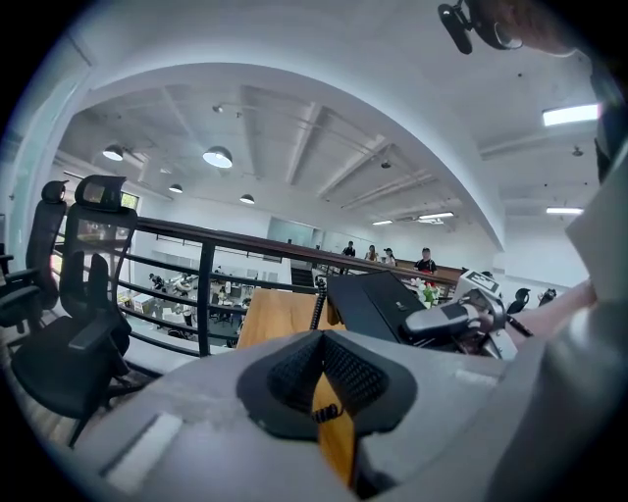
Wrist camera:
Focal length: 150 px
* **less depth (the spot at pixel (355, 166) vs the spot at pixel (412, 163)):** spot at pixel (412, 163)
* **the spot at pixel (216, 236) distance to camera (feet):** 2.2
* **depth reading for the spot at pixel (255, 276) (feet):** 18.4
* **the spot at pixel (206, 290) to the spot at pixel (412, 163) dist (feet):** 15.4
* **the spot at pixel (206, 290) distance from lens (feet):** 2.3
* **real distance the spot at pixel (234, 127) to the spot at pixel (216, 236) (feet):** 14.0
